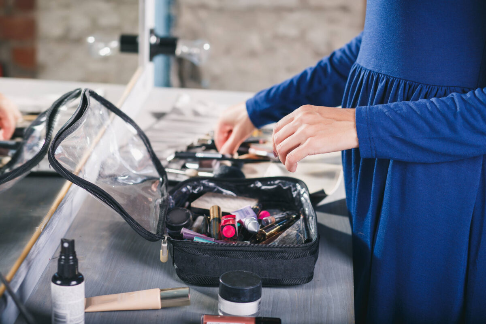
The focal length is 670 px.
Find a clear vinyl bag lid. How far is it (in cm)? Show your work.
Position in the image: (112, 163)
Edge pixels: (75, 112), (163, 229)
Apparent size = sqrt((163 - 75)**2 + (229 - 112)**2) = 146 px
True size ~ 20.8 cm
Distance = focal length * true size / apparent size = 670 * 20.8 / 146 = 95.5 cm
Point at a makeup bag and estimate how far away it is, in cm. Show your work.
Position in the image: (153, 198)
Edge pixels: (58, 132), (312, 274)
Apparent size = sqrt((312 - 58)**2 + (274 - 132)**2) = 291 px
True size ~ 39.9 cm
Distance = focal length * true size / apparent size = 670 * 39.9 / 291 = 91.9 cm
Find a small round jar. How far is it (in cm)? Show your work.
Position in the image: (239, 294)
Edge pixels: (234, 315), (245, 271)
Apparent size = sqrt((245 - 234)**2 + (315 - 271)**2) = 45 px
True size ~ 5.2 cm
Distance = focal length * true size / apparent size = 670 * 5.2 / 45 = 77.4 cm
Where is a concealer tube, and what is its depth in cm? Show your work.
Position in the image: (139, 299)
Edge pixels: (84, 304), (188, 296)
Apparent size = sqrt((188 - 84)**2 + (304 - 296)**2) = 104 px
True size ~ 12.5 cm
Distance = focal length * true size / apparent size = 670 * 12.5 / 104 = 80.5 cm
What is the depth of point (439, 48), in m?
0.884
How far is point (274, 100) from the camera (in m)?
1.115
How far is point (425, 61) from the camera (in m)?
0.893
